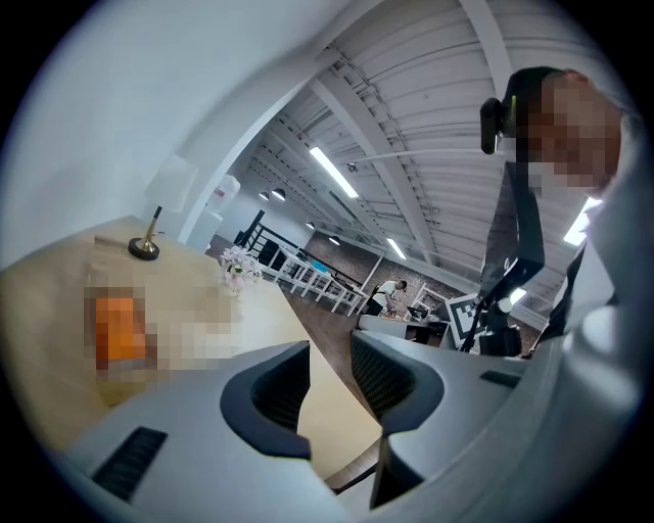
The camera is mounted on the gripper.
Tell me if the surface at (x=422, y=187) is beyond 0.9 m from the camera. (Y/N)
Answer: Y
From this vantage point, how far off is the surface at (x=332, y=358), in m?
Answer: Around 1.90 m.
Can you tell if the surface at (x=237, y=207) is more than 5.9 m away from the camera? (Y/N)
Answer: N
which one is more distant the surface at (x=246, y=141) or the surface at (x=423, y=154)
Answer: That would be the surface at (x=423, y=154).
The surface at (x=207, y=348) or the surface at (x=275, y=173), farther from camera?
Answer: The surface at (x=275, y=173), I'd say.
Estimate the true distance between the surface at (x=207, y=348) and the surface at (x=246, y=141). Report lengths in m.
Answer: Estimated: 1.61 m.
